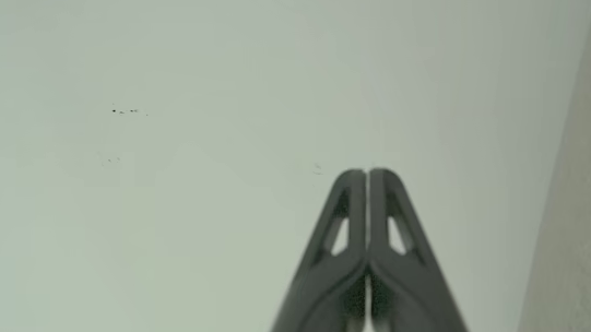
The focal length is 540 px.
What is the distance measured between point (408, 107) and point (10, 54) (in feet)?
1.270

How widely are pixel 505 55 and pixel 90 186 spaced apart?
45.1 cm

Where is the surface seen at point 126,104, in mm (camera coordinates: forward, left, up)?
(546, 165, 62)

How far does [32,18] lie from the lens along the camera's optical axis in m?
0.521

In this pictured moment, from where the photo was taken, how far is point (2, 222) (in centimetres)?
63.8

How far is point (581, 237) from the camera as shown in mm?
314

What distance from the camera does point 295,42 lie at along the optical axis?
494 millimetres

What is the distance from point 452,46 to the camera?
1.587 ft

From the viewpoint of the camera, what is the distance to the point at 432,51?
48.6 cm

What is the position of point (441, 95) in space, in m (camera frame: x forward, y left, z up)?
(0.512, -0.145, 0.071)

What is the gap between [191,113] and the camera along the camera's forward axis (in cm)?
54.1

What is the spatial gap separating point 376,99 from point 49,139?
1.108 feet

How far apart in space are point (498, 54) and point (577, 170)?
198mm

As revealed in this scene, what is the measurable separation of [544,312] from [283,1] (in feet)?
1.125

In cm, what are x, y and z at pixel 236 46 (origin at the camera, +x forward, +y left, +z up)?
(50.3, 5.4, 11.2)

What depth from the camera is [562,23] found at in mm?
470

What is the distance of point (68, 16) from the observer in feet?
1.685

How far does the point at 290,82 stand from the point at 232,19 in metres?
0.078
